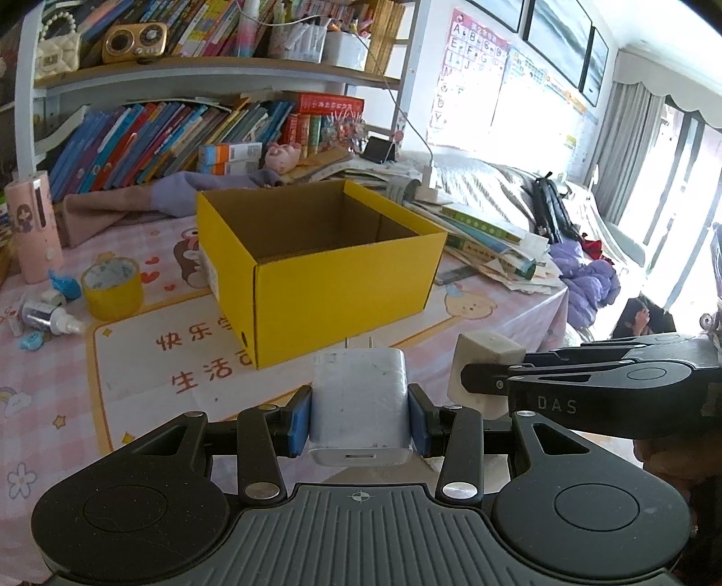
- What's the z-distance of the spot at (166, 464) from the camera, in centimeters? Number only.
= 6.2
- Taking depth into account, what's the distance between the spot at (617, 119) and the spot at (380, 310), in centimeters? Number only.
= 366.2
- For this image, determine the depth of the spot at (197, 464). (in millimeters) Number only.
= 69
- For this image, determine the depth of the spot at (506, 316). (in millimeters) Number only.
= 486
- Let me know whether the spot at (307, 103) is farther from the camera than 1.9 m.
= No.
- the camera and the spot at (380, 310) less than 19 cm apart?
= No.
